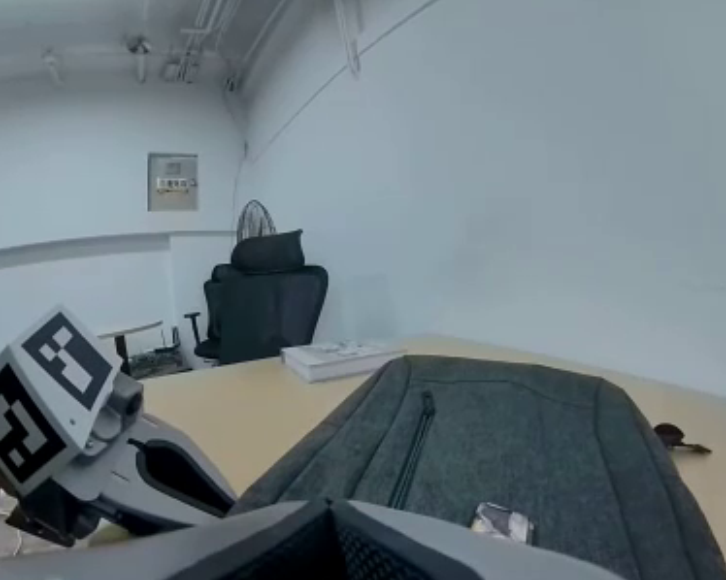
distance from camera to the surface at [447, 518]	165mm
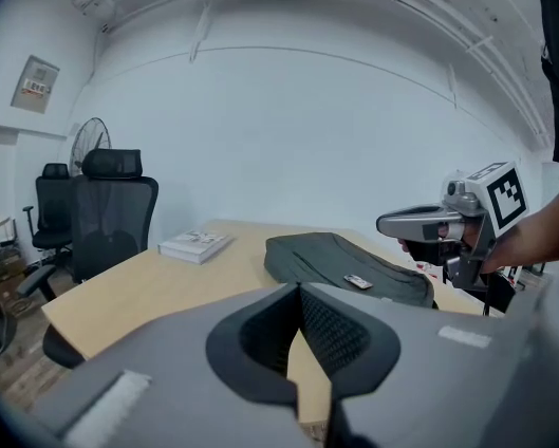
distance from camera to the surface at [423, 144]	922mm
